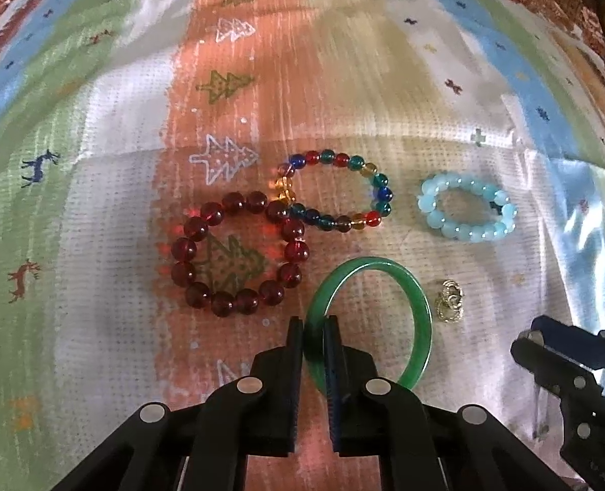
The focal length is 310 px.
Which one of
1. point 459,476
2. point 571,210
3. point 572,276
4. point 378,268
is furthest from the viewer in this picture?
point 571,210

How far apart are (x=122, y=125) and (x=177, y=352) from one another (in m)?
0.155

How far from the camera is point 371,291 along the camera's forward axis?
0.168 meters

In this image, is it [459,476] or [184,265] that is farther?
[184,265]

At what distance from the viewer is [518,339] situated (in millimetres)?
135

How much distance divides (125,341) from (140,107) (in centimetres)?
15.7

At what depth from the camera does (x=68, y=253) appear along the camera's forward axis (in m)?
0.148

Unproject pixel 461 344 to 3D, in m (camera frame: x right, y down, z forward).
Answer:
(0.096, 0.059, 0.164)

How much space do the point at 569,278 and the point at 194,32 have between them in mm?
388

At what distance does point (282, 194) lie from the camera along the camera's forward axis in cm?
18.0

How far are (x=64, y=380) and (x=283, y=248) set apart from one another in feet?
0.491

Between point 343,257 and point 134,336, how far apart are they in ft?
0.401

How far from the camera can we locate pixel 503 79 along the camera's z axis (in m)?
0.248

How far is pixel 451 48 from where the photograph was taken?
253 millimetres

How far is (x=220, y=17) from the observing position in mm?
227

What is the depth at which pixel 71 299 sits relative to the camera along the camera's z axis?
14.0cm

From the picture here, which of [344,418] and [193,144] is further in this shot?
[193,144]

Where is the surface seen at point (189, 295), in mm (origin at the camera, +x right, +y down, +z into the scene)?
(-57, 25, 150)

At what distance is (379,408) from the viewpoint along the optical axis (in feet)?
0.214

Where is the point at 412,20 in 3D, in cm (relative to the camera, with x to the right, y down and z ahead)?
(12.0, -25.2, 26.5)

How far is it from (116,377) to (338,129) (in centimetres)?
20.1

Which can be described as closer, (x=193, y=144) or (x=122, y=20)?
(x=193, y=144)

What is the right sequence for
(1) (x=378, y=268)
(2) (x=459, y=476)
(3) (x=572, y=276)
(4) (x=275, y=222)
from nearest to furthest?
1. (2) (x=459, y=476)
2. (1) (x=378, y=268)
3. (4) (x=275, y=222)
4. (3) (x=572, y=276)
